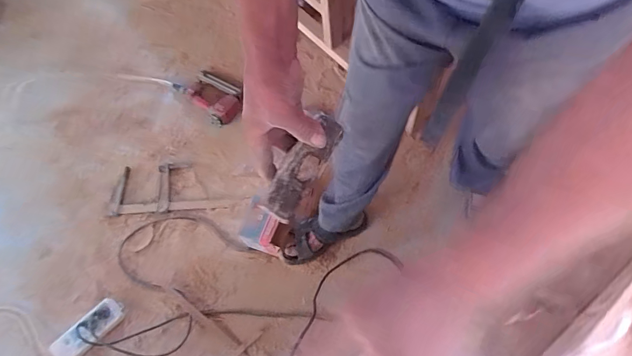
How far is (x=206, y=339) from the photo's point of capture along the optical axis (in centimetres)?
106.4

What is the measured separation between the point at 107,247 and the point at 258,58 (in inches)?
42.19

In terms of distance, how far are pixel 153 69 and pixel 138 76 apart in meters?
0.079

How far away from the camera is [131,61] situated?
1.481m

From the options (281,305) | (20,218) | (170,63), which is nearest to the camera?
(281,305)

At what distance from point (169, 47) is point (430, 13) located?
1213mm

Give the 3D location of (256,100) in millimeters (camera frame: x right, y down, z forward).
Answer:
(-62, -81, 407)

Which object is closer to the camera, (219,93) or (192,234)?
(192,234)

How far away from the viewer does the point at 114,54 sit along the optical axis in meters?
1.440

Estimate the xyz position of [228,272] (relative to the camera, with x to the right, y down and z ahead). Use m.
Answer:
(-0.259, 0.282, 1.152)

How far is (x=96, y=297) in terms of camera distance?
3.821ft

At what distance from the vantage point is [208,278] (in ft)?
3.739

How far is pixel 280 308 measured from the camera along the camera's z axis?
1.094 m

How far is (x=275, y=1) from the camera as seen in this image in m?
0.403

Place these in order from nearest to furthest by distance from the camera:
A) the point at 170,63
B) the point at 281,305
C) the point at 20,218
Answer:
the point at 281,305
the point at 20,218
the point at 170,63

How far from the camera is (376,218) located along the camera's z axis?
119.1cm

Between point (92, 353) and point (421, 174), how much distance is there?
42.50 inches

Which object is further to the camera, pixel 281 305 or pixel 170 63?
pixel 170 63

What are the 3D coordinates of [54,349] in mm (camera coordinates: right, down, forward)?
(-699, 459, 1046)

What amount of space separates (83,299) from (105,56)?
850 millimetres

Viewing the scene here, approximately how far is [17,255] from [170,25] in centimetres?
92.3

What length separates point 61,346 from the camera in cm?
104.9

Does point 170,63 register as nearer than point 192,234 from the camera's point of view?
No
